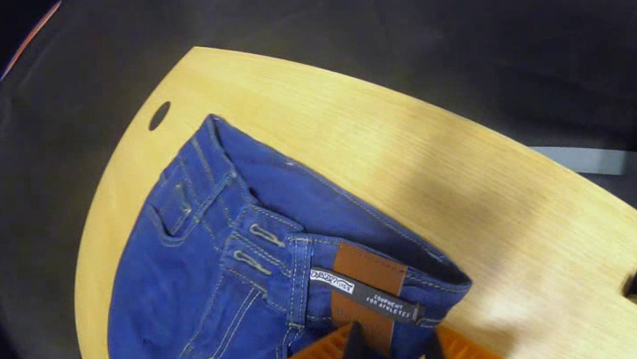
Estimate depth: the spot at pixel (400, 326). No need to be exact. Reply in plain English.

The spot at pixel (400, 326) lies at roughly 0.11 meters from the camera.

Depth to the spot at pixel (262, 190), please. No need to be exact. Reply in plain English.

The camera is separated from the spot at pixel (262, 190) by 0.21 meters.

Taking depth into account, what's the distance between the spot at pixel (262, 190) and the spot at pixel (400, 326)? No need to be exact. Reply in plain English.

The distance separating the spot at pixel (262, 190) and the spot at pixel (400, 326) is roughly 0.14 meters.

I need to know which is nearer the camera, the spot at pixel (544, 249) or the pocket @ (177, 211). Reply in plain English.

From the camera's viewpoint, the closer of the spot at pixel (544, 249) and the pocket @ (177, 211) is the spot at pixel (544, 249).

What's the depth to the spot at pixel (547, 35)? No need to be exact. Reply in plain English.

The depth at the spot at pixel (547, 35) is 0.40 meters.

Distance of the spot at pixel (195, 80) from the lens? No need to be exact. Reply in plain English.

The spot at pixel (195, 80) lies at roughly 0.39 meters from the camera.

Find out if the spot at pixel (259, 53) is farther than 0.3 meters from the camera
Answer yes or no.

yes

